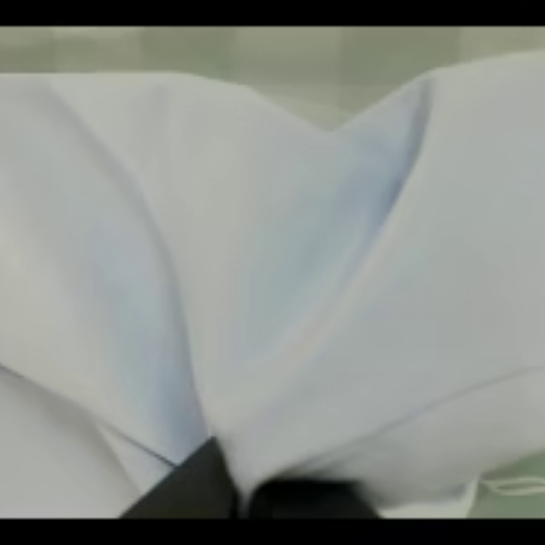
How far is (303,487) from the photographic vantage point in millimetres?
142

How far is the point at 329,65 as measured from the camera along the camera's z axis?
0.246m

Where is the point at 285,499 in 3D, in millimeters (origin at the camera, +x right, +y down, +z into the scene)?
(3, 48, 140)

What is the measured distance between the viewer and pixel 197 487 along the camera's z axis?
14.2 cm

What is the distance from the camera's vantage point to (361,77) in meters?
0.246

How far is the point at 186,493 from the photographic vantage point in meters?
0.139

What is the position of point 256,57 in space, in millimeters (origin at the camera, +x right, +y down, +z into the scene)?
(-6, -79, 252)

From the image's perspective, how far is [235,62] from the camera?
257 mm

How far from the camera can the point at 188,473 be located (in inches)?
5.92

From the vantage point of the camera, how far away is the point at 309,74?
250 millimetres

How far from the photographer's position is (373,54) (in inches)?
9.46
